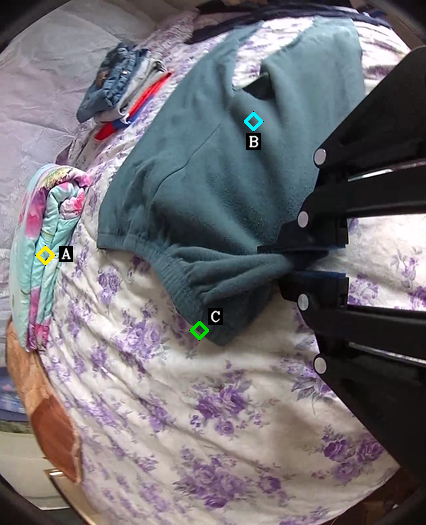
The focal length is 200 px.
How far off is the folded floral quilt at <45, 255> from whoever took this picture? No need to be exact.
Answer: Somewhere near 30 cm.
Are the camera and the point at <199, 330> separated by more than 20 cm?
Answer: no
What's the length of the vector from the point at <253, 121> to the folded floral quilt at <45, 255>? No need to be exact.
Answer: About 42 cm apart.
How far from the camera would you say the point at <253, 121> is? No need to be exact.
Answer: Approximately 15 cm.
